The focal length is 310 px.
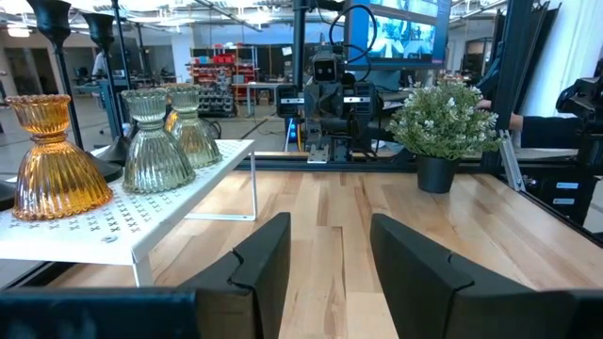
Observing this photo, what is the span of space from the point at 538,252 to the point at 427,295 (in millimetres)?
418

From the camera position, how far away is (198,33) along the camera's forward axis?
11.212ft

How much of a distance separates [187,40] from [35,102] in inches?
144.12

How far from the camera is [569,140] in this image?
0.719 metres

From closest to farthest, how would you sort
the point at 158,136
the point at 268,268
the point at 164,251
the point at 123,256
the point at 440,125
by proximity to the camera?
the point at 268,268 → the point at 123,256 → the point at 158,136 → the point at 164,251 → the point at 440,125

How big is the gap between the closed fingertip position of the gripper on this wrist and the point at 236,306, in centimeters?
6.4

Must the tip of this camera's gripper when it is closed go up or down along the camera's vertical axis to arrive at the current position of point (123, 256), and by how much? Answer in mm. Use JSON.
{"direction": "down", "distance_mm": 34}

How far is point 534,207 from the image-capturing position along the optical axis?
1.607 ft

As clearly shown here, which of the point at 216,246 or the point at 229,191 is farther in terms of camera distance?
the point at 229,191

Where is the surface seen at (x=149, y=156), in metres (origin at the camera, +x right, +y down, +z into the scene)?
(-0.140, -0.014, 0.275)

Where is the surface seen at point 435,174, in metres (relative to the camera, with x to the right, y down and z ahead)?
(0.250, 0.004, 0.578)

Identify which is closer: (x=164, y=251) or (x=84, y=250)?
(x=84, y=250)

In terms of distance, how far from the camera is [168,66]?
3441 mm

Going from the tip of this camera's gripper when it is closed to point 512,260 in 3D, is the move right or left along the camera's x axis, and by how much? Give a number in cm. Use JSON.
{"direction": "right", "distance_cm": 24.4}

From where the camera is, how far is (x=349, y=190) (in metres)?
0.560

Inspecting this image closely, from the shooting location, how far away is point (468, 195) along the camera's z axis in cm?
53.8

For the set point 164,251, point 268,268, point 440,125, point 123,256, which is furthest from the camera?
point 440,125

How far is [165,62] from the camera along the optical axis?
134.79 inches

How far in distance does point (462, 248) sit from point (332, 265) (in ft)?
0.569

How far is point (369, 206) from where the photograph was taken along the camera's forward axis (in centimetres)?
50.1

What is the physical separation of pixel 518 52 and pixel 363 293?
24.06 inches

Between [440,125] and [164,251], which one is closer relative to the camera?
[164,251]

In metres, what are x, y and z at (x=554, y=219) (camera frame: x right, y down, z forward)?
(0.379, 0.072, 0.457)

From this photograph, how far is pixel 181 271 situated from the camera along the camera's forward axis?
1.176ft

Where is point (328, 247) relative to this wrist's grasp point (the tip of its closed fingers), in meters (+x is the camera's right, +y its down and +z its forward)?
(0.021, 0.078, 0.288)

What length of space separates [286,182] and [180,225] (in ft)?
0.709

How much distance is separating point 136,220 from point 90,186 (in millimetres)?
66
